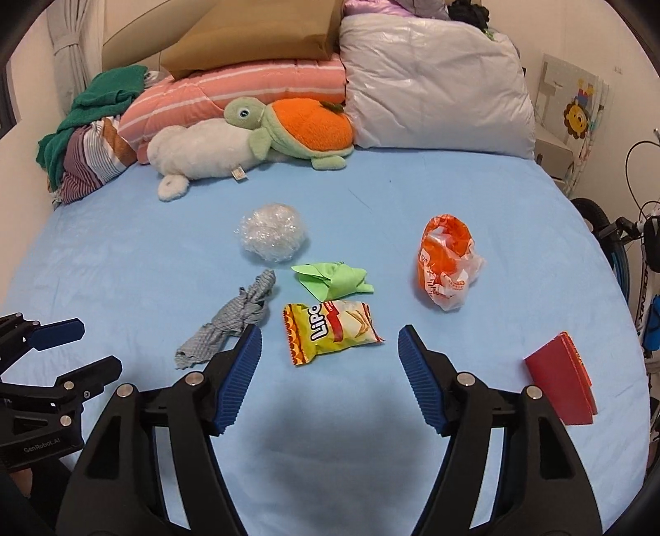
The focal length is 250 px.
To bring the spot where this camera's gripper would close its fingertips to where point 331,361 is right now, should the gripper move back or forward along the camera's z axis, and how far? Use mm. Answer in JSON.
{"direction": "forward", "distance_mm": 93}

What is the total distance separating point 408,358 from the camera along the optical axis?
0.335ft

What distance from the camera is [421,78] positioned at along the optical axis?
354 millimetres

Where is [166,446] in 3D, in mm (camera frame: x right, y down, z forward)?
(-159, 177, 160)

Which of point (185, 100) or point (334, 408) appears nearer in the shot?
point (334, 408)

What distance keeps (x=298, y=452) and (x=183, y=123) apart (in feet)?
2.072

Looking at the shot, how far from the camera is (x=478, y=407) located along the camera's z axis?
0.193 ft

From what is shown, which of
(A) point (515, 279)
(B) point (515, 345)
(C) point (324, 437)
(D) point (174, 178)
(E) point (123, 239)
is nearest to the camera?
(C) point (324, 437)

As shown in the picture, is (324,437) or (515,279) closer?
(324,437)

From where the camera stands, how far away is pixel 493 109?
37.0 cm

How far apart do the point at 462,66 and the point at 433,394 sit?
54.2cm

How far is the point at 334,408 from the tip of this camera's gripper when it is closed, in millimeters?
109

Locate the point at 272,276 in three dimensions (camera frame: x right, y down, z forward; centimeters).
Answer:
(-5.7, 1.1, 24.8)

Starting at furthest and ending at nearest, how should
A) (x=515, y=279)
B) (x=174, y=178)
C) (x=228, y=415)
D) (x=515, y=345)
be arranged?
(x=174, y=178) → (x=515, y=279) → (x=515, y=345) → (x=228, y=415)

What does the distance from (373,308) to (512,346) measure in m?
0.162

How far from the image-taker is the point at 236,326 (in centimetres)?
22.0

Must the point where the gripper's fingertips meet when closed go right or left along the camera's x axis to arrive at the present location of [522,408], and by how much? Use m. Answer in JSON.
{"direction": "right", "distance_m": 0.064}

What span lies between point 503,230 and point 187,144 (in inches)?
21.79

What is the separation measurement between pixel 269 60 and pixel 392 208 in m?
0.421

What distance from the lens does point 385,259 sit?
0.292 metres

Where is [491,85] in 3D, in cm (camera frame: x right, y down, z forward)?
(33.0, -36.6, 34.1)

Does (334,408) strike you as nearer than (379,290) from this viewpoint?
Yes

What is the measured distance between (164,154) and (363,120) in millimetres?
397

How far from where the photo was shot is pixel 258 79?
401mm

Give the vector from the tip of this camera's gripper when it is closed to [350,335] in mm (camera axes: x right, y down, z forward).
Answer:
(18, 25, 88)

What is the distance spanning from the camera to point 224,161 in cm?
39.7

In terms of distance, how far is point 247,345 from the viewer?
0.099 m
